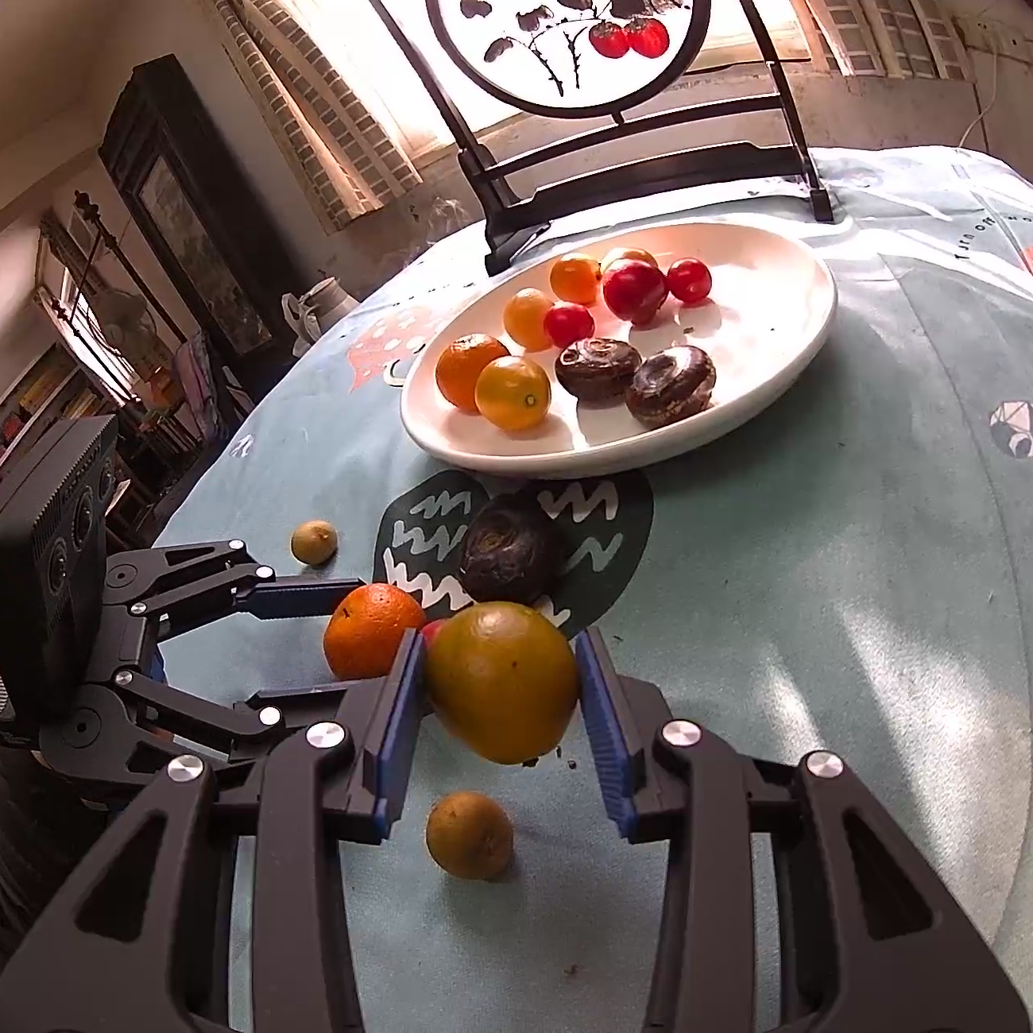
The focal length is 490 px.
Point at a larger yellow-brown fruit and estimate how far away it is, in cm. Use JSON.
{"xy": [501, 672], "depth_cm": 10.5}
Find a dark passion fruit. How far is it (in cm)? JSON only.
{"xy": [509, 561], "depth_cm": 17.9}
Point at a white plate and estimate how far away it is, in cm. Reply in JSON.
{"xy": [765, 317], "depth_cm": 22.3}
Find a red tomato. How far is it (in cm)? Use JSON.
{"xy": [566, 320], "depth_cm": 26.9}
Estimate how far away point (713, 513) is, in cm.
17.1
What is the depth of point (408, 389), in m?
0.28
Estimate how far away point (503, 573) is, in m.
0.18
